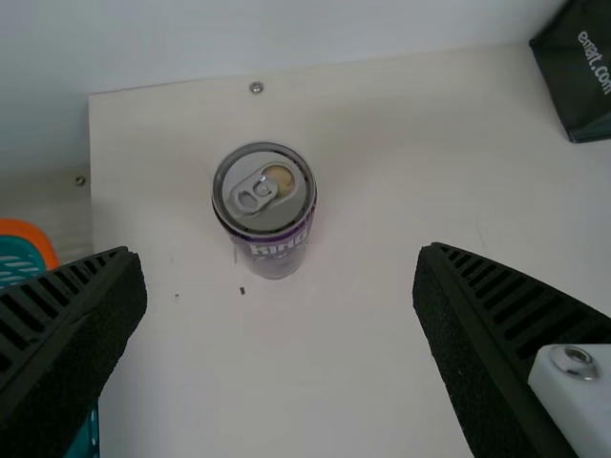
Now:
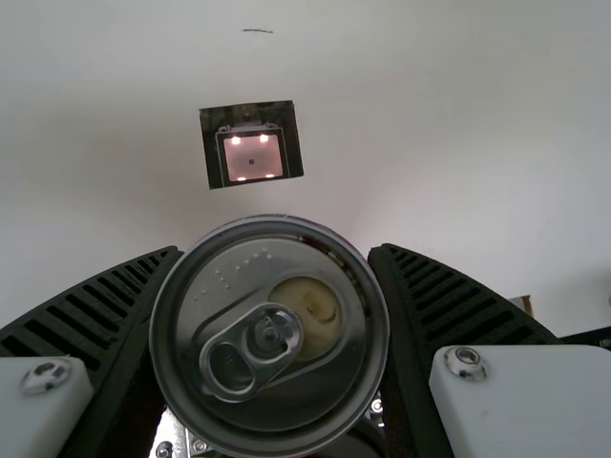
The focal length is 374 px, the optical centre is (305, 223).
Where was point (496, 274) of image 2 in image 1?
out of view
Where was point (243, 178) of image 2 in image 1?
out of view
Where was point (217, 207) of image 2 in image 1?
out of view
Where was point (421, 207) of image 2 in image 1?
out of view
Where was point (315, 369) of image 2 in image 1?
moved
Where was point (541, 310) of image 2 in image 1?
out of view
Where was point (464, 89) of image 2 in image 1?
out of view
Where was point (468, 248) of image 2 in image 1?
out of view
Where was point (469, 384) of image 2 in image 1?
on the gripper
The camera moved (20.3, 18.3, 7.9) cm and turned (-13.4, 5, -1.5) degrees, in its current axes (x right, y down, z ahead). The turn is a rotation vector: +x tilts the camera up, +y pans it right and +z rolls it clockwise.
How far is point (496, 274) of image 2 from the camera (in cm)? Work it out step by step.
Match in image 1: out of view, so can't triangulate
Depth by eye ≈ 30.0 cm
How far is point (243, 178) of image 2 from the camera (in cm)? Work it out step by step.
Match in image 1: out of view, so can't triangulate
Depth by eye ≈ 27.5 cm
